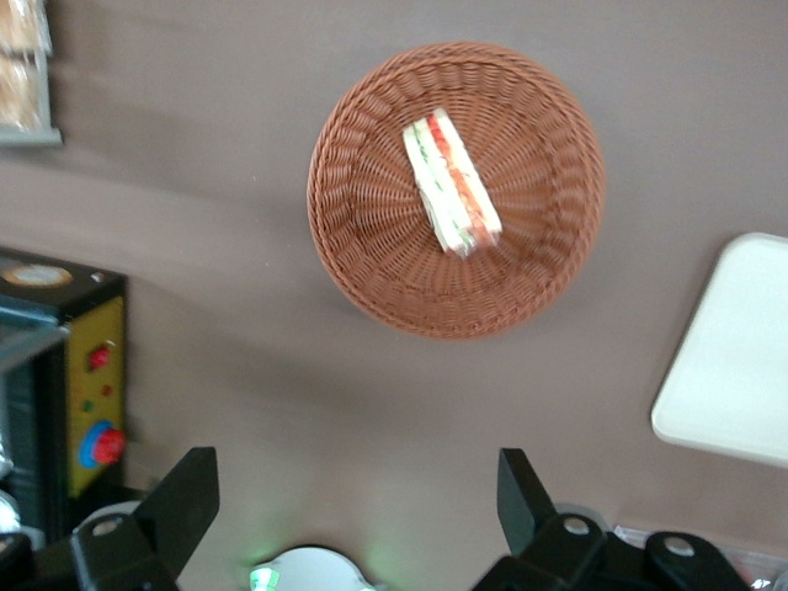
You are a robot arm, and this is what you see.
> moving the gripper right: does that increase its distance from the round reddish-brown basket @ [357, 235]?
Yes
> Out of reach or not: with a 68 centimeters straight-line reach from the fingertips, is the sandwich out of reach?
No
